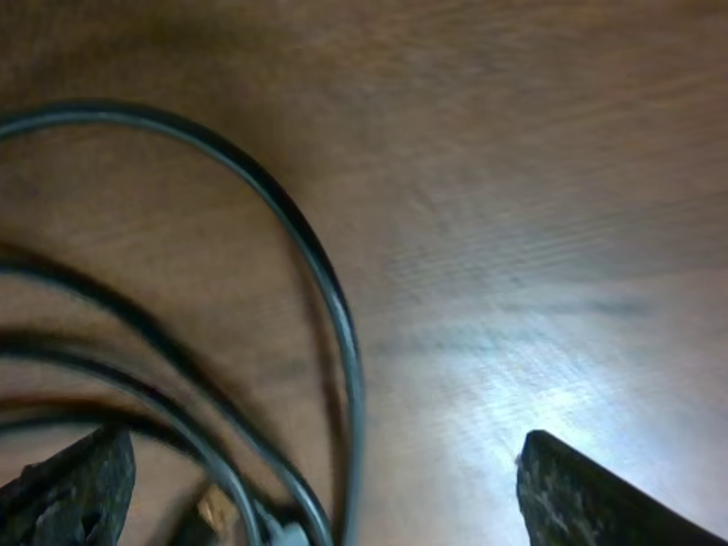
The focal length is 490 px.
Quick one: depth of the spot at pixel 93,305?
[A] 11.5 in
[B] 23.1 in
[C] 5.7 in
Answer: C
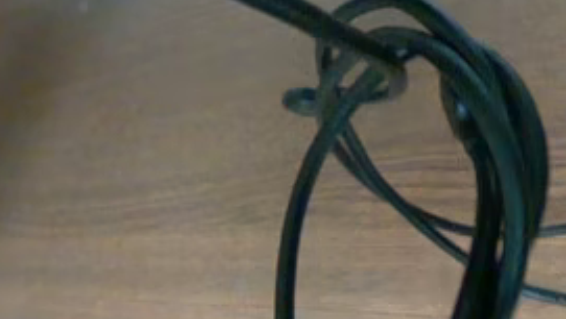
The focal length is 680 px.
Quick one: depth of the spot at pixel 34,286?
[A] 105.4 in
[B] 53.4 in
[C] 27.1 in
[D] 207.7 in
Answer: C
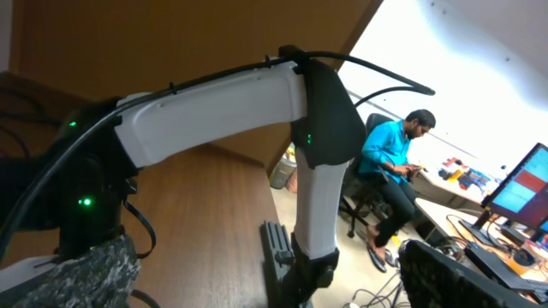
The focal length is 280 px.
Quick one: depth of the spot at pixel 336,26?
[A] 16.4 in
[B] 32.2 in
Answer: B
